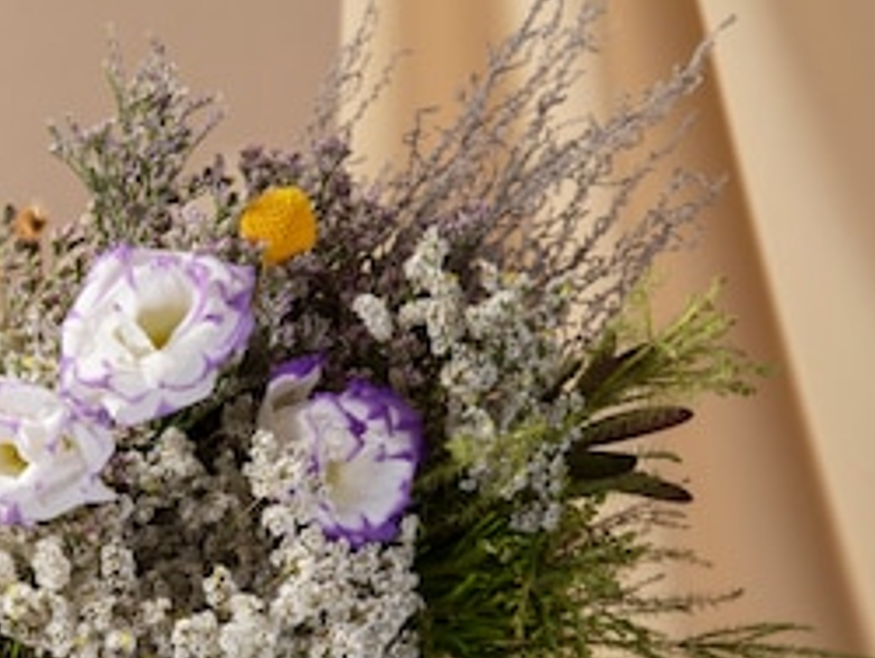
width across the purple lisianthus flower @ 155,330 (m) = 0.06
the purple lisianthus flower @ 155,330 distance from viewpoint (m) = 0.96
